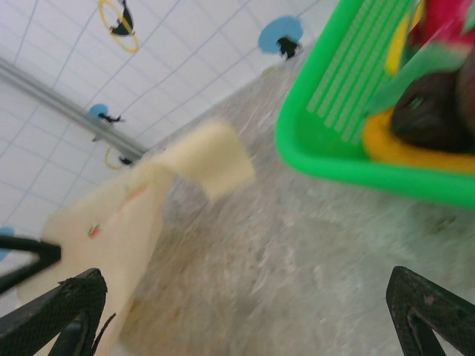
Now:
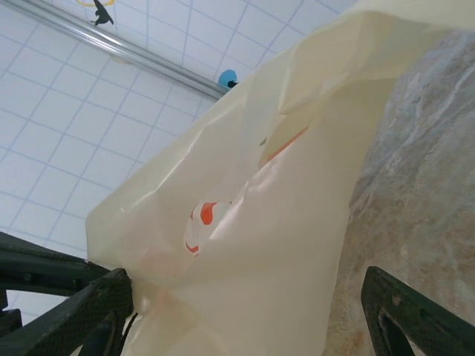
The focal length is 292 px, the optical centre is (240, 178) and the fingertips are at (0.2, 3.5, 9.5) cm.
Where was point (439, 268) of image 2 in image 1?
[219, 264]
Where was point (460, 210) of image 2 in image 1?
[232, 235]
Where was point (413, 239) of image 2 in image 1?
[211, 250]
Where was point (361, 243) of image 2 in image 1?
[187, 254]
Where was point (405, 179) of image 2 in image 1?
[214, 216]
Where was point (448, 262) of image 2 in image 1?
[223, 261]
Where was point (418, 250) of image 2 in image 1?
[213, 256]
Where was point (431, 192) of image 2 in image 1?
[223, 225]
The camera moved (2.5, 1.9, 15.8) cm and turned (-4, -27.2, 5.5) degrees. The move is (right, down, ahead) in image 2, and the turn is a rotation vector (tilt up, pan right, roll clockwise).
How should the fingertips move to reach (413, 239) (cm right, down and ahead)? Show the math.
In image 1: (211, 250)
Lens distortion: small
With the camera's turn undone = (211, 250) rotated by (4, 27.2, -5.5) degrees = (361, 228)
Parallax in x = 361 - 413 = -52 px
Pixels from centre = 361 - 240 = 121 px
Depth = (focal length × move right - pixels from centre × move ahead) / parallax = (292 × 2.5 - 121 × 15.8) / (-52) = (730 - 1911.8) / (-52) = -1181.8 / (-52) = 22.7 cm
Right of the camera ≈ 13.6 cm
Down from the camera ≈ 4.8 cm
Offset = (right, down, depth) - fingertips = (13.6, 4.8, 22.7) - (0.2, 3.5, 9.5) = (13.4, 1.3, 13.2) cm
If I closed now, would that point be between the fingertips? no
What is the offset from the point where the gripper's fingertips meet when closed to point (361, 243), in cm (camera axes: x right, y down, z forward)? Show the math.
In image 1: (187, 254)
Lens distortion: small, but there's too little parallax to triangulate reliably
Depth by eye ≈ 27.2 cm
Right of the camera = (x - centre x) × depth / focal length = (361 - 240) × 27.2 / 292 = 11.3 cm
Down from the camera = (y - centre y) × depth / focal length = (243 - 178) × 27.2 / 292 = 6.1 cm
Offset = (right, down, depth) - fingertips = (11.3, 6.1, 27.2) - (0.2, 3.5, 9.5) = (11.1, 2.6, 17.7) cm
If I closed now, would that point be between the fingertips? no
